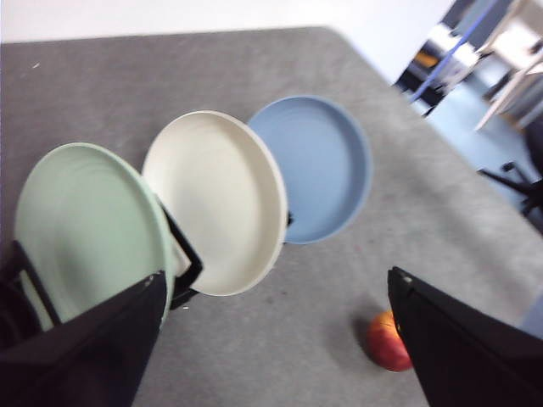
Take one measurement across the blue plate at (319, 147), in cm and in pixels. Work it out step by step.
True size ~ 18.6 cm
Opposite edges: (296, 96), (339, 229)
Size in the image = sqrt((339 - 296)**2 + (229 - 96)**2) = 140 px
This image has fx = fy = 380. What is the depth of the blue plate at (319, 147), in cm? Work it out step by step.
Distance from the camera = focal length * true size / size in the image = 380 * 18.6 / 140 = 50.5 cm
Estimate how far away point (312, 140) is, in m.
0.527
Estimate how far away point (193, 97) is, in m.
0.671
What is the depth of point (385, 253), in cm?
63.2
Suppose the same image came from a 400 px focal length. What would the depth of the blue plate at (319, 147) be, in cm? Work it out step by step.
Distance from the camera = focal length * true size / size in the image = 400 * 18.6 / 140 = 53.1 cm
